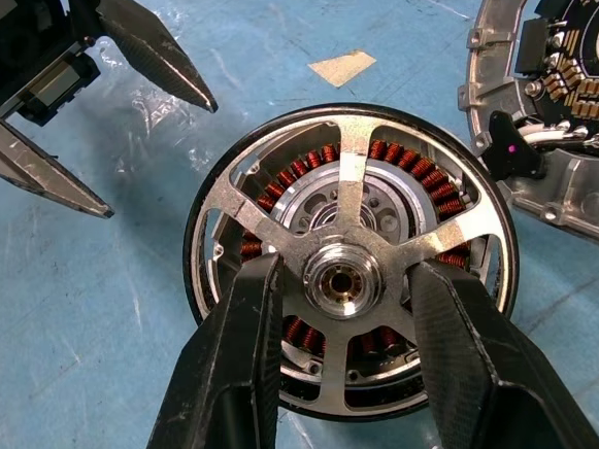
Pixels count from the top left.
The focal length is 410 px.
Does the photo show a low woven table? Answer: No.
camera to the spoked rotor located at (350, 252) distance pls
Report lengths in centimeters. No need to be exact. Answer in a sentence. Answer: The camera is 9 cm from the spoked rotor located at (350, 252).
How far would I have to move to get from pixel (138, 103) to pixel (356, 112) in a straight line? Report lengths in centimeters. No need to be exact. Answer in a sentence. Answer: I'd say 20 cm.
